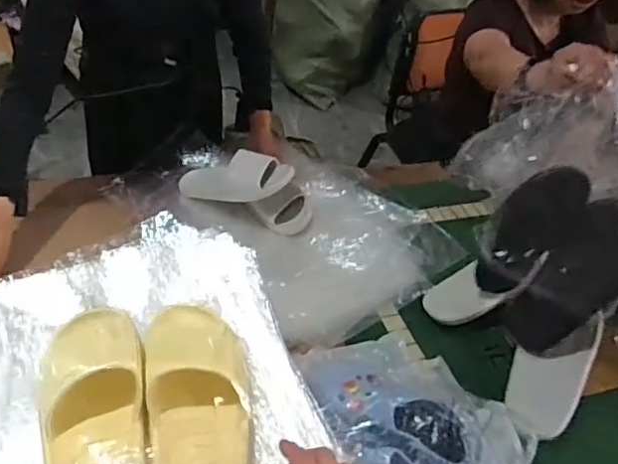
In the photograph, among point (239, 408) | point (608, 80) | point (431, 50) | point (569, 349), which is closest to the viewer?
point (239, 408)

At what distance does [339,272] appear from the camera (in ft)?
3.628

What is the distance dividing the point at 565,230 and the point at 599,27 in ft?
3.992

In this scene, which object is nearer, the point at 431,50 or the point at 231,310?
the point at 231,310

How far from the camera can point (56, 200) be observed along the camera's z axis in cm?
113.6

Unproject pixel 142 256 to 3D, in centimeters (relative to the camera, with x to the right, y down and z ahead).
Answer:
(-21.3, 3.0, 69.6)

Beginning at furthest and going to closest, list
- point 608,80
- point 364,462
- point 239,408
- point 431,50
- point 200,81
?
point 431,50, point 200,81, point 608,80, point 364,462, point 239,408

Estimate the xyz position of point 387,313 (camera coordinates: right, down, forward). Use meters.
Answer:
(0.141, 0.149, 1.116)

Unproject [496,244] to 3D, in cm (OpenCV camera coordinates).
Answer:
(30.9, 1.7, 101.3)

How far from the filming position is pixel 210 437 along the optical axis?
0.550 meters

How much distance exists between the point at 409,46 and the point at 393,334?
1343 millimetres

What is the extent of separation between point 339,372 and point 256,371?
14.20 inches

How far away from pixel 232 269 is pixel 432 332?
54.1cm

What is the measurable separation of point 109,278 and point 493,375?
735 millimetres

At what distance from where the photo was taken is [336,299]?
1076mm

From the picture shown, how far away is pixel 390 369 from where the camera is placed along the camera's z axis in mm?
1007

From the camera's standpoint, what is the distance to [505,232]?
3.281 feet

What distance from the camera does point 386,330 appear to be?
1100 mm

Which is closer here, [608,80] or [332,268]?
[608,80]

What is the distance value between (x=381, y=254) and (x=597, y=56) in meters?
0.507

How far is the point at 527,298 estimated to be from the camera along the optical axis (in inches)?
41.63

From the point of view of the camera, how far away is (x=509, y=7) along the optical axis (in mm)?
1506
